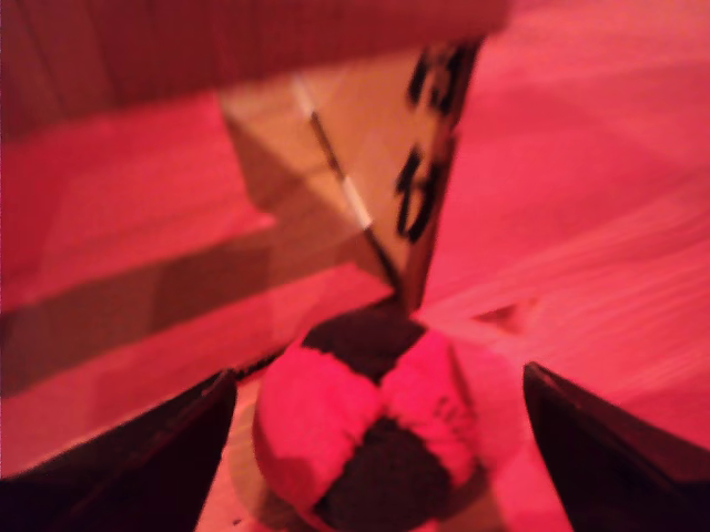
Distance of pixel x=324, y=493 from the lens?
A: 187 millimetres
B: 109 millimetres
B: 109 millimetres
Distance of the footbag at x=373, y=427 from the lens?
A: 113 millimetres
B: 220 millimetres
A: 113 millimetres
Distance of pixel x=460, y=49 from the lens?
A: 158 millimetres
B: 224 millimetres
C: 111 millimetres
C: 111 millimetres
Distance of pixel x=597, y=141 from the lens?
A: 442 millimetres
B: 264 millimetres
B: 264 millimetres
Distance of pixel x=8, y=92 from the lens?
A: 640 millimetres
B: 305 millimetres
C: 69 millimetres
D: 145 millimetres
C: 69 millimetres
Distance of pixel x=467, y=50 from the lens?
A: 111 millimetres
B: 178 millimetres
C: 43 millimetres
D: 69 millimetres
A: 111 millimetres
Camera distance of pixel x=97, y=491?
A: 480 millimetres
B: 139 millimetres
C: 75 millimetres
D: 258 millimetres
C: 75 millimetres
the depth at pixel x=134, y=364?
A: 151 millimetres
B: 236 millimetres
A: 151 millimetres
